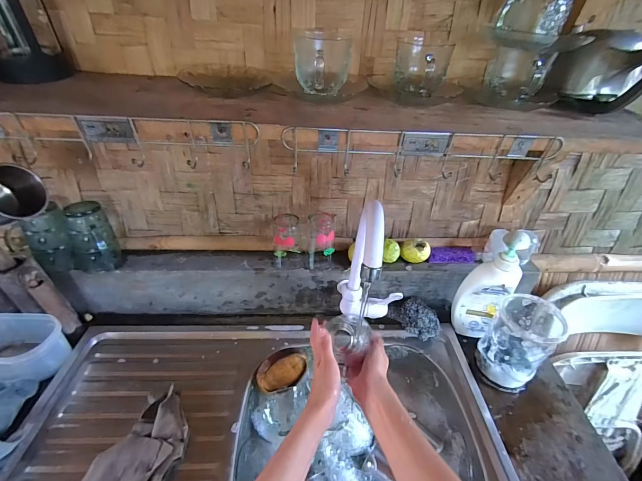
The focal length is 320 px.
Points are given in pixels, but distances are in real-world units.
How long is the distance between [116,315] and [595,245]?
3.542ft

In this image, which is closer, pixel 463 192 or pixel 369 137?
pixel 369 137

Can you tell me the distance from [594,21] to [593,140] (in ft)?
0.729

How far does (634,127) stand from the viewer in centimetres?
44.6

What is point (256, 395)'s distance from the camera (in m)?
0.581

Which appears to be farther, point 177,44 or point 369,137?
point 177,44

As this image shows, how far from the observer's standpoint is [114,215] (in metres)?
0.650

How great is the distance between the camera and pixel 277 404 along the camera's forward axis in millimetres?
585

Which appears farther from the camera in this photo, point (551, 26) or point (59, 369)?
point (59, 369)

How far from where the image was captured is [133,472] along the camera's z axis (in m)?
0.431

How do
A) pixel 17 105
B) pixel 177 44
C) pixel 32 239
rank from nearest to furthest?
pixel 17 105 → pixel 177 44 → pixel 32 239

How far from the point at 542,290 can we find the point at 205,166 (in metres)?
0.802

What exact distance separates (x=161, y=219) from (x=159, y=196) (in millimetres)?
48

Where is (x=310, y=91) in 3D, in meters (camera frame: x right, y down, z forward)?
(-0.016, -0.219, 0.463)

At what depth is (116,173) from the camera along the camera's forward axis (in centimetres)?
61.3

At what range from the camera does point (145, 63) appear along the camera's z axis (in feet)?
1.688

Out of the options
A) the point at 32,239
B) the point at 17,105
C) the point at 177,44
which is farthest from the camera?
the point at 32,239

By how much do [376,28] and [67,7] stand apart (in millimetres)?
472

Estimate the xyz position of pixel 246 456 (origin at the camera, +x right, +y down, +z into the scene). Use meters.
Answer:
(-0.120, 0.350, 0.509)

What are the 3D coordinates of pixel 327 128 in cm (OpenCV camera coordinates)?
(0.8, -13.7, 38.4)

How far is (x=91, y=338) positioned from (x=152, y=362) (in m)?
0.150

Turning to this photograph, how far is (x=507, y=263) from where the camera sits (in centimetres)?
54.7

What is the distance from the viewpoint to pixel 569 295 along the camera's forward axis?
68.5 centimetres
